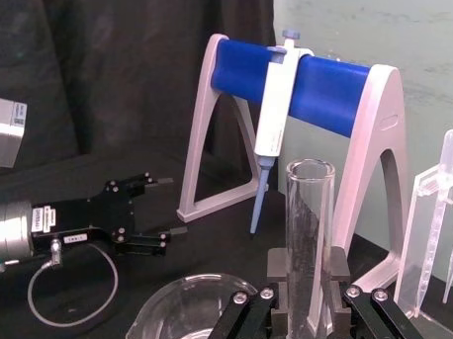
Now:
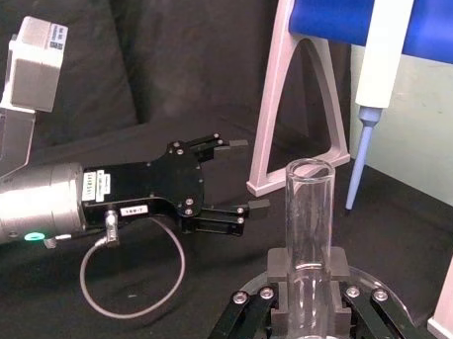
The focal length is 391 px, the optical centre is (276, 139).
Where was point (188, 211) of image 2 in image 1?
[120, 238]
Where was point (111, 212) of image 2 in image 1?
[55, 241]
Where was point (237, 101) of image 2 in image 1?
[175, 132]
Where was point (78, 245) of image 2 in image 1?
[23, 269]
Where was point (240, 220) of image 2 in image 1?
[163, 244]
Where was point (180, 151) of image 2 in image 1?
[115, 189]
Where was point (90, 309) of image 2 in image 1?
[36, 322]
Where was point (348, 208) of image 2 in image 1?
[252, 232]
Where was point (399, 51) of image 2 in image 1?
[285, 115]
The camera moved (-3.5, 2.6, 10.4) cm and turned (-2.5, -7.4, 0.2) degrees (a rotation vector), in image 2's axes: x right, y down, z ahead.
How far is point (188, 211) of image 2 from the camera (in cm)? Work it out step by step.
Match in image 1: (120, 238)
Lens distortion: small
With the camera's turn undone = (120, 238) rotated by (2.5, 7.4, -0.2) degrees = (177, 217)
Parallax in x = 177 - 188 = -11 px
Pixels from centre = 177 - 276 = -99 px
Depth = (focal length * move right - pixels from centre * move ahead) / parallax = (391 * (-3.5) - (-99) * 10.4) / (-11) = (-1368.5 - (-1029.6)) / (-11) = -338.9 / (-11) = 30.8 cm
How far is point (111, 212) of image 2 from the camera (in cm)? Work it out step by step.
Match in image 1: (55, 241)
Lens distortion: small
With the camera's turn undone = (55, 241) rotated by (2.5, 7.4, -0.2) degrees = (120, 218)
Parallax in x = 120 - 111 = 9 px, too small to triangulate
Estimated depth ~ 30.7 cm
